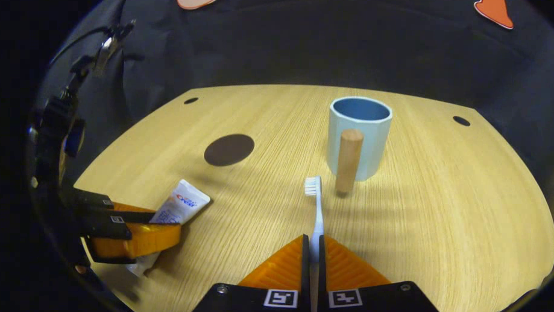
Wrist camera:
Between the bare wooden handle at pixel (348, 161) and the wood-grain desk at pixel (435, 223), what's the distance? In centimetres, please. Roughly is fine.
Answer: ~15 centimetres
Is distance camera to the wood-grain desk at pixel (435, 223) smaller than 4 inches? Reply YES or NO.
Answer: NO.
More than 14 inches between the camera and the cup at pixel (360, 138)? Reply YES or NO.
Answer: NO.
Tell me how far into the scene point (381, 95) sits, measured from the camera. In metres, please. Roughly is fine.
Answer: Roughly 0.44 metres from the viewpoint.
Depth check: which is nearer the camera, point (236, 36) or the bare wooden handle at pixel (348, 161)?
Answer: Pretty sure it's the bare wooden handle at pixel (348, 161).
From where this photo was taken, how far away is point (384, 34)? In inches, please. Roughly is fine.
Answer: It's roughly 12 inches from the lens.
